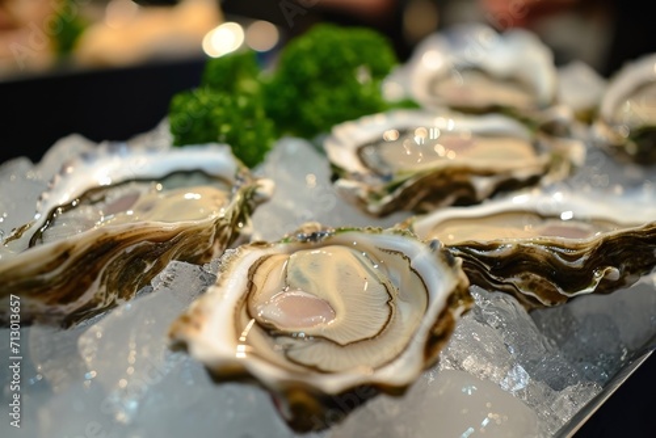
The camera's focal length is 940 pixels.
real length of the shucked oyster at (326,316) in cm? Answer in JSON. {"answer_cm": 8.5}
